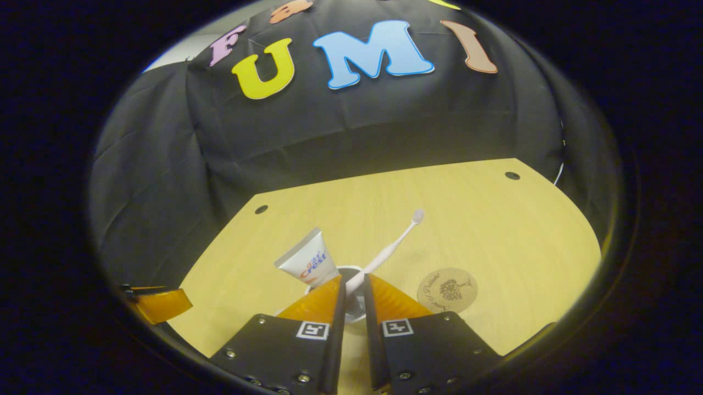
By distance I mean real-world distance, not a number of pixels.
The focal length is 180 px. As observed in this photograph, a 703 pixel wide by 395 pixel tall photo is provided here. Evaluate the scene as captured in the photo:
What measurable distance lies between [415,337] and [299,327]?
0.054 meters

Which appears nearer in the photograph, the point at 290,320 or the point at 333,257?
the point at 290,320

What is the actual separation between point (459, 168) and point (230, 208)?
3.481 ft

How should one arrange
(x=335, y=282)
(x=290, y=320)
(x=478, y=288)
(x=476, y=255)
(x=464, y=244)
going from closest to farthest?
(x=290, y=320) < (x=335, y=282) < (x=478, y=288) < (x=476, y=255) < (x=464, y=244)

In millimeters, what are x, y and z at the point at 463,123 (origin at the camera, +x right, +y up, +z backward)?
(374, 330, -423)

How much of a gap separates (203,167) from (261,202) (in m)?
0.462

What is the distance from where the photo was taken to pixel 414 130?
48.9 cm

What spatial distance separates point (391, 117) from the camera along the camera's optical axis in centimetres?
47.8

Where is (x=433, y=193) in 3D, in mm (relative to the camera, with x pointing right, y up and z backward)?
(218, 60, -416)

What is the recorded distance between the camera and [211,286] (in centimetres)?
29.8

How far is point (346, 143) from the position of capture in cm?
57.3

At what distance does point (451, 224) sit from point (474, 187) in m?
0.191

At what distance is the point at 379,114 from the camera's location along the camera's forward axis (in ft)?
1.575

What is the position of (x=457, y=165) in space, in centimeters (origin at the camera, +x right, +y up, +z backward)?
(37.9, 18.9, -52.0)

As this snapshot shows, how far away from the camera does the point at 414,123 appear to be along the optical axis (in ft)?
1.553

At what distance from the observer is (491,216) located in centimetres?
28.5

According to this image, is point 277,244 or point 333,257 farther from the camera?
point 277,244

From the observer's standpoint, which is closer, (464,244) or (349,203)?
(464,244)

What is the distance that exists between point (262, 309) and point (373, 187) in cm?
44.8

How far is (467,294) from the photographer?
179 millimetres

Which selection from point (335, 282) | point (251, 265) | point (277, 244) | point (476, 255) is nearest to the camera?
point (335, 282)

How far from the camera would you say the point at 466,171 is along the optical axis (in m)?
0.470

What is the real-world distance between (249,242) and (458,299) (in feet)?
1.540
